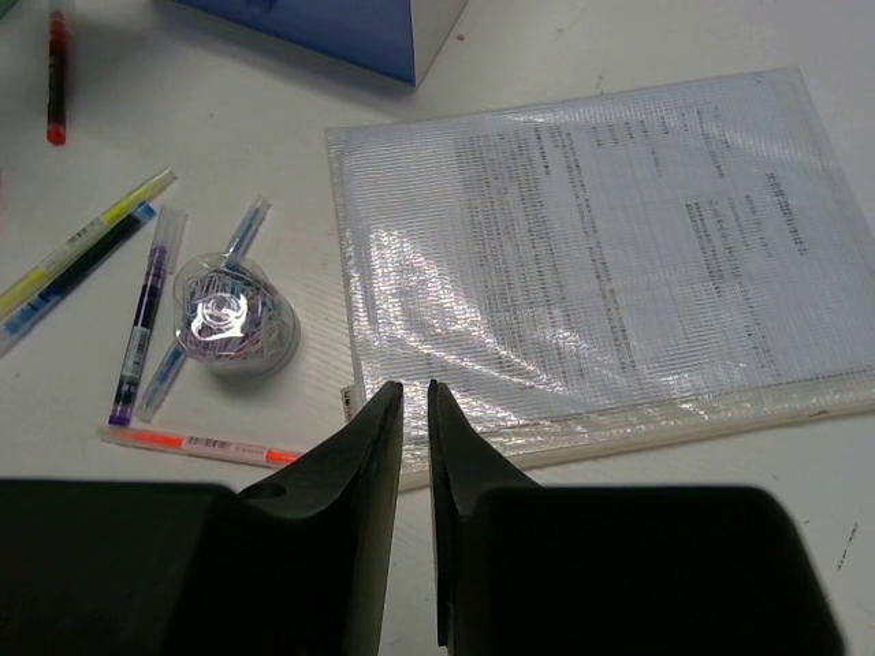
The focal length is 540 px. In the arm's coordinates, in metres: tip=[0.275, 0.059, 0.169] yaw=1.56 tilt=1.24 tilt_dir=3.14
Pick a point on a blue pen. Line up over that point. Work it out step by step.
Blue pen: at (17, 327)
Where the gripper would land: (429, 462)
Gap right in the picture ≈ -0.251 m
Gap up in the picture ≈ 0.076 m
Picture right, in the arm's axes = (cos(yaw), sin(yaw)) = (cos(1.56), sin(1.56)) = (0.011, 1.000)
Picture up, in the arm's axes = (-sin(yaw), cos(yaw)) = (-1.000, 0.011)
Move = gap right × picture right + gap up × picture up = -0.251 × (0.011, 1.000) + 0.076 × (-1.000, 0.011) = (-0.079, -0.250) m
Target = tip + move = (0.275, 0.059) + (-0.079, -0.250) = (0.196, -0.191) m
Length of the move = √((-0.079)² + (-0.250)²) = 0.262 m
Lined up before the move (within 0.02 m)? 0.262 ≥ 0.02, so no
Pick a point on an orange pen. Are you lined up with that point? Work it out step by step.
Orange pen: at (186, 444)
Where the gripper would land: (429, 462)
Gap right in the picture ≈ -0.135 m
Gap up in the picture ≈ 0.008 m
Picture right, in the arm's axes = (cos(yaw), sin(yaw)) = (cos(1.56), sin(1.56)) = (0.011, 1.000)
Picture up, in the arm's axes = (-sin(yaw), cos(yaw)) = (-1.000, 0.011)
Move = gap right × picture right + gap up × picture up = -0.135 × (0.011, 1.000) + 0.008 × (-1.000, 0.011) = (-0.009, -0.135) m
Target = tip + move = (0.275, 0.059) + (-0.009, -0.135) = (0.266, -0.076) m
Length of the move = √((-0.009)² + (-0.135)²) = 0.135 m
Lined up (within 0.02 m)? 0.135 ≥ 0.02, so no
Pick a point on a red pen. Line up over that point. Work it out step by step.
Red pen: at (59, 34)
Where the gripper would land: (429, 462)
Gap right in the picture ≈ -0.278 m
Gap up in the picture ≈ 0.304 m
Picture right, in the arm's axes = (cos(yaw), sin(yaw)) = (cos(1.56), sin(1.56)) = (0.011, 1.000)
Picture up, in the arm's axes = (-sin(yaw), cos(yaw)) = (-1.000, 0.011)
Move = gap right × picture right + gap up × picture up = -0.278 × (0.011, 1.000) + 0.304 × (-1.000, 0.011) = (-0.307, -0.275) m
Target = tip + move = (0.275, 0.059) + (-0.307, -0.275) = (-0.032, -0.216) m
Length of the move = √((-0.307)² + (-0.275)²) = 0.412 m
Lined up before the move (within 0.02 m)? 0.412 ≥ 0.02, so no
